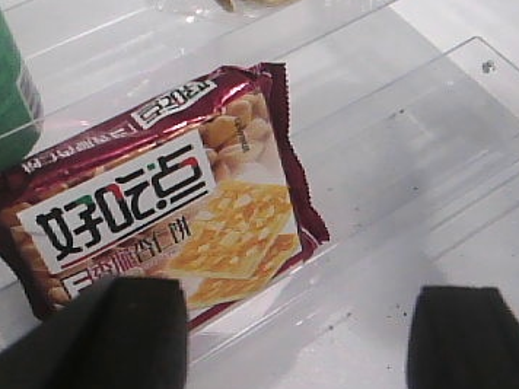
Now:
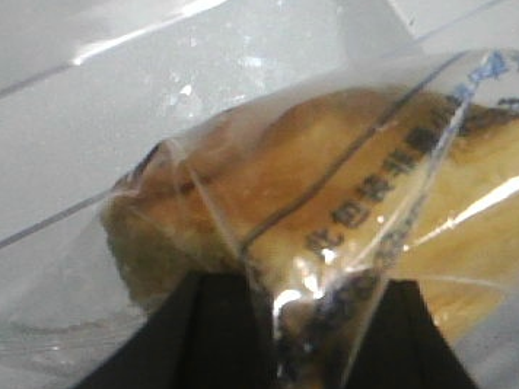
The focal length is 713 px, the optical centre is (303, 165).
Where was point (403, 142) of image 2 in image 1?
out of view
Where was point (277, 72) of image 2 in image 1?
out of view
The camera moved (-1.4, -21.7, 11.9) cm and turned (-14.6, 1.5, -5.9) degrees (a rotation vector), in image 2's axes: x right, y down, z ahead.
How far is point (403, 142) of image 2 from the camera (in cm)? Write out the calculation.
Same point in image 1: out of view, so can't triangulate
Depth ≈ 12.3 cm
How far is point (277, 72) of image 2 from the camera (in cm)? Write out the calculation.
Same point in image 1: out of view, so can't triangulate
Depth ≈ 38.4 cm
